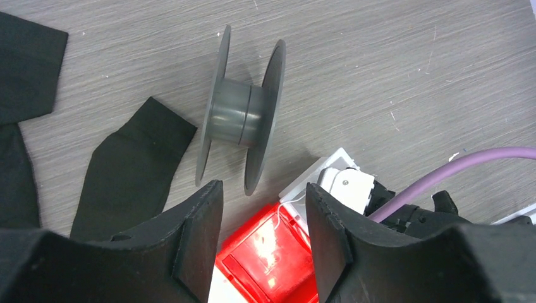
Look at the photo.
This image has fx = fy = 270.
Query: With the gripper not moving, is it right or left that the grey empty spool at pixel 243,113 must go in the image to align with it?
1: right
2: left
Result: 1
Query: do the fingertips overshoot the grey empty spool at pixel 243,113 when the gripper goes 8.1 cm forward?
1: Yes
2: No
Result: 2
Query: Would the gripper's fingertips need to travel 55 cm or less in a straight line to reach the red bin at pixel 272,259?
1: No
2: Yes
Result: 2
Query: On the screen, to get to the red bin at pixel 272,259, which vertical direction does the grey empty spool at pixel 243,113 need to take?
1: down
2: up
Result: 1
